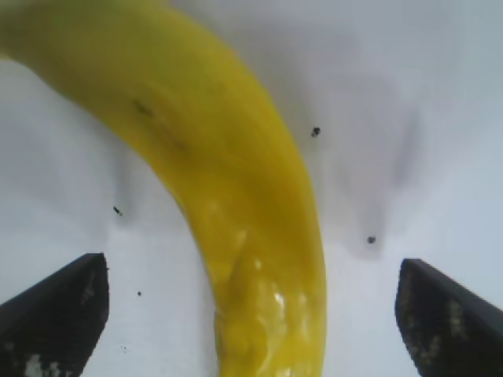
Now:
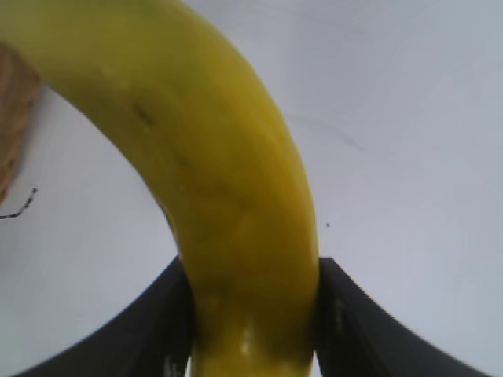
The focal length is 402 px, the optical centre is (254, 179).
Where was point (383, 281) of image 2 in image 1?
[453, 234]
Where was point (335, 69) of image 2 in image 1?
out of view
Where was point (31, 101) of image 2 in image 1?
out of view
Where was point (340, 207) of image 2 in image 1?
[344, 77]
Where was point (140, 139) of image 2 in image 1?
moved
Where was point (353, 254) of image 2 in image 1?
[382, 184]
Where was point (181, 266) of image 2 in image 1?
on the gripper
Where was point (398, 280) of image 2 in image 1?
[488, 226]
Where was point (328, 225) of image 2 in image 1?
[318, 124]
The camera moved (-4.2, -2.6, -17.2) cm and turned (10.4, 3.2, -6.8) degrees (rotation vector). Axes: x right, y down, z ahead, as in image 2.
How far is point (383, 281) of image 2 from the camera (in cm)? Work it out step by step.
Same point in image 1: (453, 234)
Lens distortion: small
With the camera's turn undone = (453, 234) rotated by (-10.4, -3.2, 6.8) degrees = (422, 331)
Shift in y = 331 - 281 = 50 px
Pixels from centre = 331 - 179 = 152 px
Depth = (focal length · move down - pixels from centre · move ahead) / shift = (402 · (-2.6) - 152 · (-17.2)) / 50 = (-1045.2 - (-2614.4)) / 50 = 1569.2 / 50 = 31.4 cm
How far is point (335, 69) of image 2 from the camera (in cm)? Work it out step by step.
Same point in image 1: out of view, so can't triangulate
Estimated depth ≈ 28.8 cm
